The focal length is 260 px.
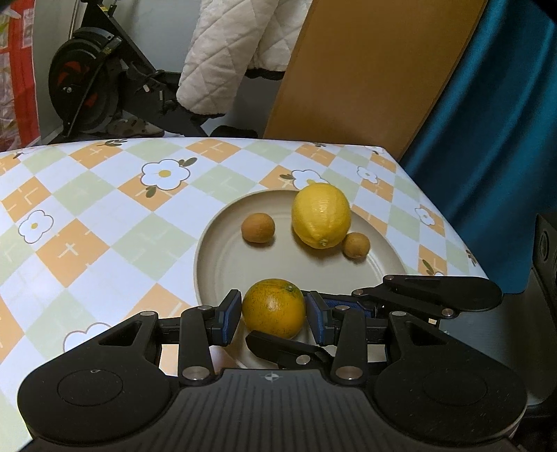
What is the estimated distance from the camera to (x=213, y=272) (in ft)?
0.641

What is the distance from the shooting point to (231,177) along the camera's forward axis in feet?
0.959

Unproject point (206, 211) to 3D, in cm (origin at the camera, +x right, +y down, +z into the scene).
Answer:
(-6.5, -2.3, 24.9)

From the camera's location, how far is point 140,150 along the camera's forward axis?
0.283 m

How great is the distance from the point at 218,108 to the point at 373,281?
23.80 inches

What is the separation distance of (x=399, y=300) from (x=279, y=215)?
14.7cm

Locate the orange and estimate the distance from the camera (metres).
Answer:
(273,313), 0.145 metres

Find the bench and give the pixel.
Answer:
[104, 209]

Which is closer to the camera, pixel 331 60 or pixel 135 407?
pixel 135 407

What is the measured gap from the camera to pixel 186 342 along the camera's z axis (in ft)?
0.248

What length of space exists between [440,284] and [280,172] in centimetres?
23.8

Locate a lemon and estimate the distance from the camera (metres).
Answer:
[321, 216], 0.215 metres

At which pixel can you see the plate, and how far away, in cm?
(209, 250), 19.8 cm

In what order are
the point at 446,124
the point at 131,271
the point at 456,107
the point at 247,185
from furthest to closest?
the point at 446,124, the point at 456,107, the point at 247,185, the point at 131,271

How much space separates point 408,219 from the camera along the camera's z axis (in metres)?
0.346

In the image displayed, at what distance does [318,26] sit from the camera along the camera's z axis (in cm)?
35.9

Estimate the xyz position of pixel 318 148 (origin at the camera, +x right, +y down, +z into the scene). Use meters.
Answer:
(0.076, -0.143, 0.409)

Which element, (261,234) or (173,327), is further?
(261,234)

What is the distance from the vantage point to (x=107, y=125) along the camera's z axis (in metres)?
0.896

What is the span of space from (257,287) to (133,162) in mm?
221

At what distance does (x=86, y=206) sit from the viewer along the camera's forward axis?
20.7 cm
